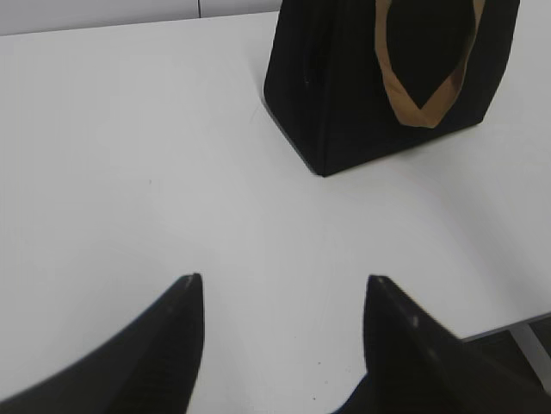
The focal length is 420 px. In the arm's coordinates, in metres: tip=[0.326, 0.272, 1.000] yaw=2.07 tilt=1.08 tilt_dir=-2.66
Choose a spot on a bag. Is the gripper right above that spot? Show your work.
Bag: at (344, 96)
Going straight down, the gripper lands: below the image
Gap right in the image ≈ 0.067 m
Gap up in the image ≈ 0.290 m
Image right, in the arm's axes = (cos(yaw), sin(yaw)) = (cos(2.07), sin(2.07)) = (-0.479, 0.878)
Image up, in the arm's axes = (-sin(yaw), cos(yaw)) = (-0.878, -0.479)
Move = gap right * image right + gap up * image up = 0.067 * (-0.479, 0.878) + 0.290 * (-0.878, -0.479) = (-0.287, -0.080) m
New position = tip + move = (0.326, 0.272) + (-0.287, -0.080) = (0.039, 0.192) m
Length of the move = sqrt((-0.287)^2 + (-0.080)^2) = 0.298 m
Lined up (within 0.02 m)? 0.298 >= 0.02, so no
